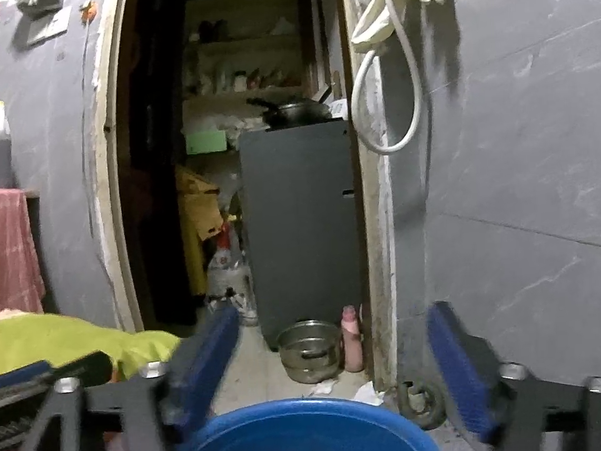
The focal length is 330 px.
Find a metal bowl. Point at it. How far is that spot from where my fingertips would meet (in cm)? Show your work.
Where the fingertips would meet: pixel (331, 309), depth ≈ 12.9 cm
Metal bowl: pixel (309, 345), depth ≈ 104.3 cm
Forward = object depth - fingertip depth = 104.3 - 12.9 = 91.4 cm
Right of the fingertips ≈ -6.3 cm
Down from the fingertips ≈ 39.0 cm
Distance = √(forward² + right² + down²) = √(91.4² + (-6.3)² + 39.0²) = 99.6 cm
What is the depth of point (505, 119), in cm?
48.2
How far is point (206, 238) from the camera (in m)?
1.667
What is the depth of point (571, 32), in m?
0.292
